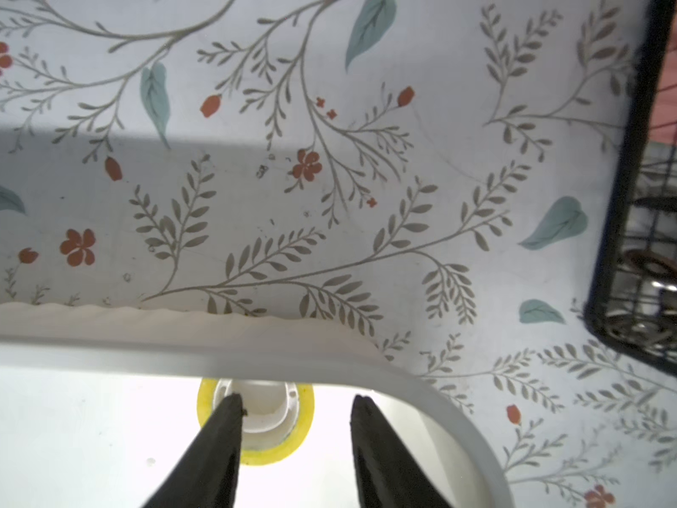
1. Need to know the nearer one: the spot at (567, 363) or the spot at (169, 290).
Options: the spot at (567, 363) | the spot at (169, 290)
the spot at (169, 290)
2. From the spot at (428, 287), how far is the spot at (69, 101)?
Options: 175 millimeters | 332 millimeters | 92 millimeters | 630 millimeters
175 millimeters
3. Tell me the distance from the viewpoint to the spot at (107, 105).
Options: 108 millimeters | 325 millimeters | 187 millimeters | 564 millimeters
108 millimeters
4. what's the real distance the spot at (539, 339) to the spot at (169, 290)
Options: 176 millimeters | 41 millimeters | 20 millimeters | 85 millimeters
176 millimeters
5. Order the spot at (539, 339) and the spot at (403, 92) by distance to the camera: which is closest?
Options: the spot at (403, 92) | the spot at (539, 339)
the spot at (403, 92)
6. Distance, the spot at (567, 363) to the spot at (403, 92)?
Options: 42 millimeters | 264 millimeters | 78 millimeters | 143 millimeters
143 millimeters
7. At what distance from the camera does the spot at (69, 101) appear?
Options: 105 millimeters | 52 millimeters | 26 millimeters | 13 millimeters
105 millimeters
